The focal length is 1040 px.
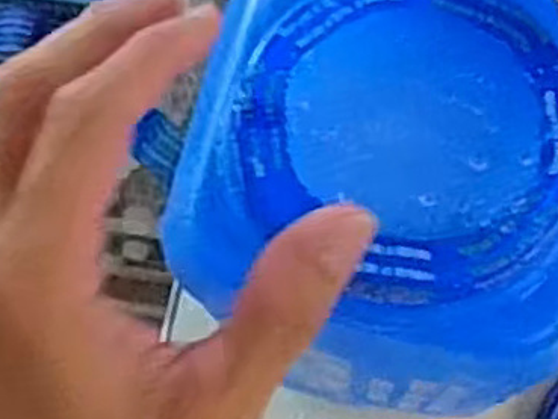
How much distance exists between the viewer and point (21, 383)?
255 mm

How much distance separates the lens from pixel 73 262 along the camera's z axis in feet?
0.830

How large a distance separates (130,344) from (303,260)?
4.6 cm

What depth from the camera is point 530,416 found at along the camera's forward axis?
700 mm

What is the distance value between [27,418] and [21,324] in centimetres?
2.3

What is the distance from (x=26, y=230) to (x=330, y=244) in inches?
2.87

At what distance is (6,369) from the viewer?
254 mm

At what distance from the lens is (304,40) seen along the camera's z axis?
0.340 meters

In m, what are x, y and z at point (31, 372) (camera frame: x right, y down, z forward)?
(-0.059, 0.039, 0.254)

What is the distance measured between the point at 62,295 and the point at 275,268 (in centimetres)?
5.1

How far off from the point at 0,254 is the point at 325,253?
77 millimetres

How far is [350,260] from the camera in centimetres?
26.1

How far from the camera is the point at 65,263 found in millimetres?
253

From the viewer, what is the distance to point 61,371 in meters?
0.254

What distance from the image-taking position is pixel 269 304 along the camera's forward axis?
0.254 m

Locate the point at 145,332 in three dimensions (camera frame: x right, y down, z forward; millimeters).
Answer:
(-32, 30, 260)

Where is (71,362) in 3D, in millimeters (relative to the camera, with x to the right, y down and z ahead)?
(-49, 36, 254)
